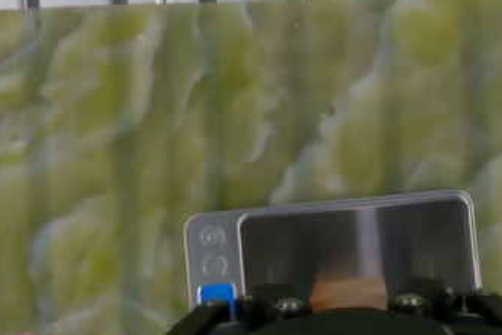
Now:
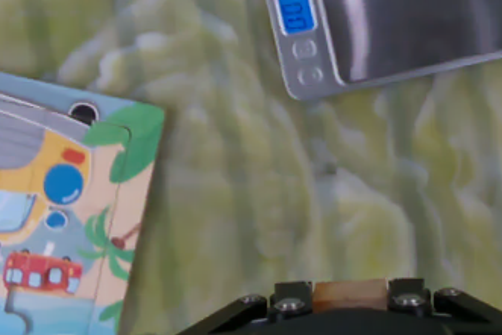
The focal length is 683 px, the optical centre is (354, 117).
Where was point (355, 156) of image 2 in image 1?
out of view
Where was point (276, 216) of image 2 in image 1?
out of view
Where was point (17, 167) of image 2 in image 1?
out of view
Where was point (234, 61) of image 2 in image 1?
out of view
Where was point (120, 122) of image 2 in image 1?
out of view
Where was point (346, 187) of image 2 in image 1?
out of view
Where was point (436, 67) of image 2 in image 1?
out of view
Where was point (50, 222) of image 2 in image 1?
out of view
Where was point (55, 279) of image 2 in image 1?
out of view
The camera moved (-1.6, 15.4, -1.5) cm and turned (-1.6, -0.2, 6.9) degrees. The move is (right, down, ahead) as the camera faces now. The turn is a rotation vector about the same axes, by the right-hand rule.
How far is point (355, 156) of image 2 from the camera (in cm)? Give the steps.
Same point in image 1: out of view, so can't triangulate
Estimated depth ≈ 33.1 cm
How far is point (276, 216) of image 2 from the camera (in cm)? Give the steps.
Same point in image 1: out of view, so can't triangulate
Estimated depth ≈ 33.1 cm
